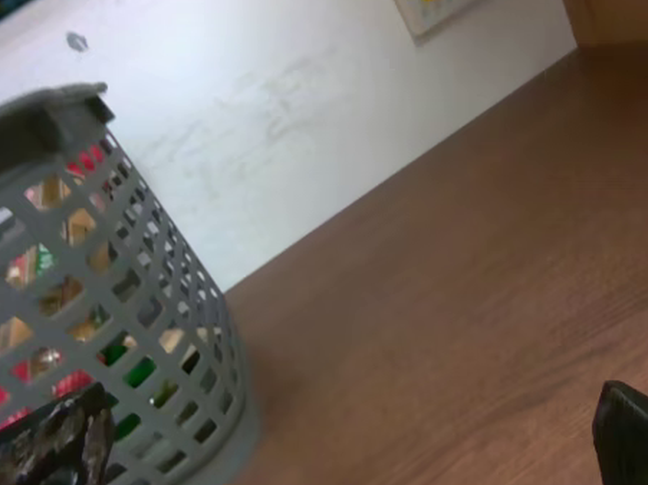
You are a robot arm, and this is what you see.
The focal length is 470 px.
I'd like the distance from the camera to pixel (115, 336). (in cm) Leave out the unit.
28.4
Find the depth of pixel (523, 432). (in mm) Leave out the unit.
259
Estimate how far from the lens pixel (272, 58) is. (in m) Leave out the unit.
0.558
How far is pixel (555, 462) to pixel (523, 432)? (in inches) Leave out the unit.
1.0
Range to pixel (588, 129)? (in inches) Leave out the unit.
18.3
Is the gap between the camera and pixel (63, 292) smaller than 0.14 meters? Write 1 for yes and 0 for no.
0
